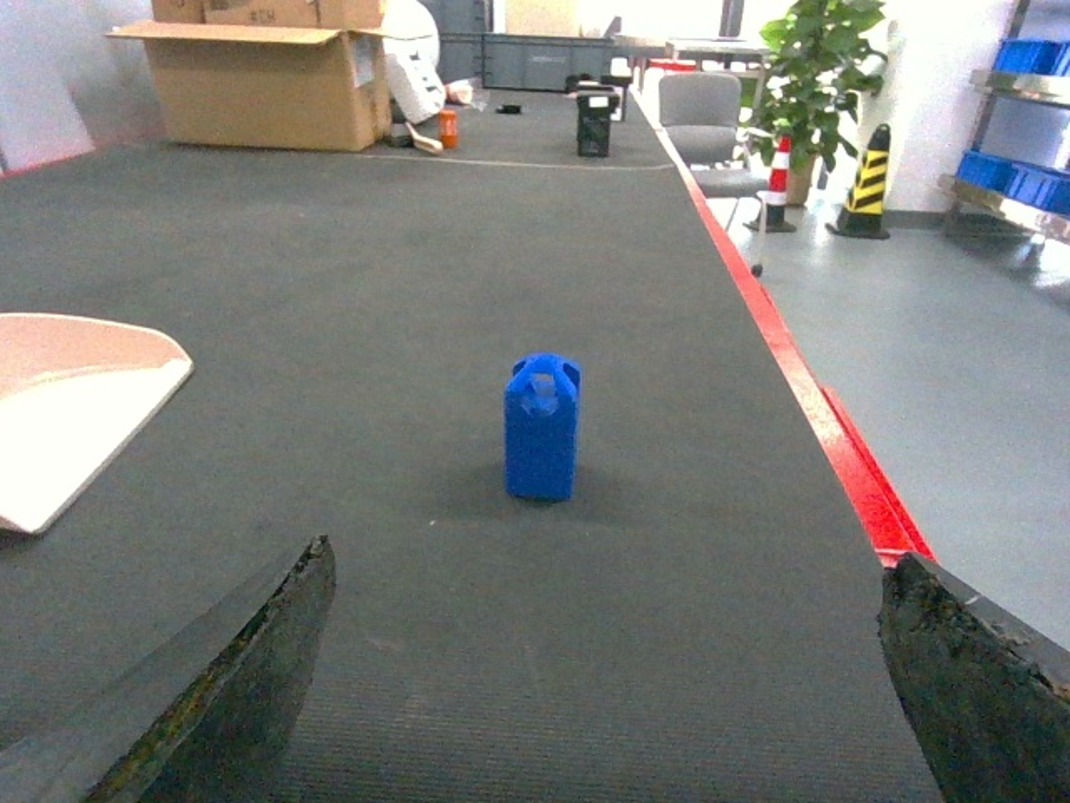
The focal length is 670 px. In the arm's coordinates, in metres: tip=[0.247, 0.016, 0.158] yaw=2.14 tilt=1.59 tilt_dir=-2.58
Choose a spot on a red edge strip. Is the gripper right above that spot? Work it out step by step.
Red edge strip: at (890, 526)
Where the gripper would land: below the image
Offset right in the image ≈ 0.211 m
Offset up in the image ≈ 0.274 m
Image right, in the arm's axes = (cos(yaw), sin(yaw)) = (cos(2.14), sin(2.14)) = (-0.539, 0.842)
Image up, in the arm's axes = (-sin(yaw), cos(yaw)) = (-0.842, -0.539)
Move = offset right * image right + offset up * image up = 0.211 * (-0.539, 0.842) + 0.274 * (-0.842, -0.539) = (-0.344, 0.030) m
Target = tip + move = (0.247, 0.016) + (-0.344, 0.030) = (-0.097, 0.046) m
Length of the move = sqrt((-0.344)^2 + 0.030^2) = 0.345 m
Lined up (within 0.02 m)? 0.345 >= 0.02, so no
